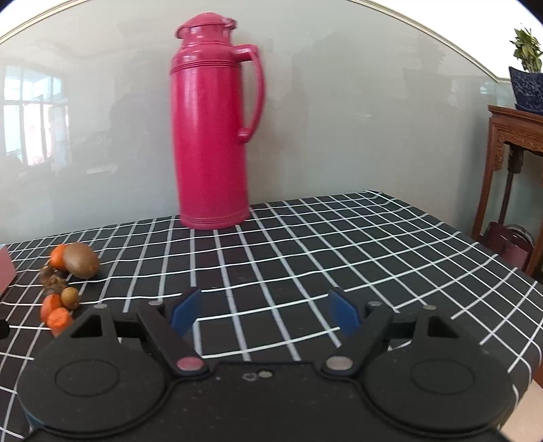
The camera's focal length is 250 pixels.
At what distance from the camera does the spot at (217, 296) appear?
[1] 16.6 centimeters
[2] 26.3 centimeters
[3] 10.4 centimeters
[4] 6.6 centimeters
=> 2
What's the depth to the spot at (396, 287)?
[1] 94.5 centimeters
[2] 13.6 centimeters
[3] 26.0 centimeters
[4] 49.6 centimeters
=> 3
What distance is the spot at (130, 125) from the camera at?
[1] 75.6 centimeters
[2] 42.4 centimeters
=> 2
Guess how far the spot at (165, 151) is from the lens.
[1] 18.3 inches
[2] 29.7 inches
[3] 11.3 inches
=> 1
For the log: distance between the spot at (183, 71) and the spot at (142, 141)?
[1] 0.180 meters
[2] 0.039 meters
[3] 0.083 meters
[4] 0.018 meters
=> 1
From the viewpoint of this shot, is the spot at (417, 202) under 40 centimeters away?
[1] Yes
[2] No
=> 2
